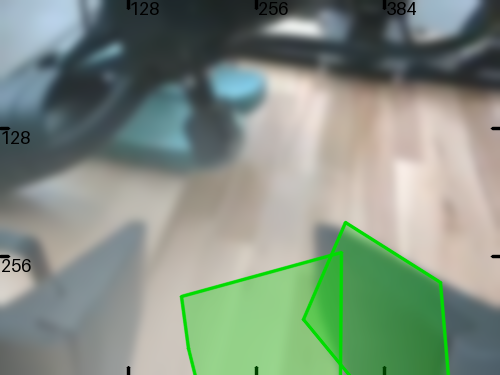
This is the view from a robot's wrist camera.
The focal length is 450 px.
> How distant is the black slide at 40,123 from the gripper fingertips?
10.5 inches
